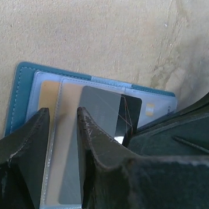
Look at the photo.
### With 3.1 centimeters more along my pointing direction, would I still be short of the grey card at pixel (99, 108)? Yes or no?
no

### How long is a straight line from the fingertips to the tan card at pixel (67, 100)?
Around 1.4 centimeters, I'd say.

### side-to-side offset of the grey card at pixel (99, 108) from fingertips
2.7 centimeters right, roughly.

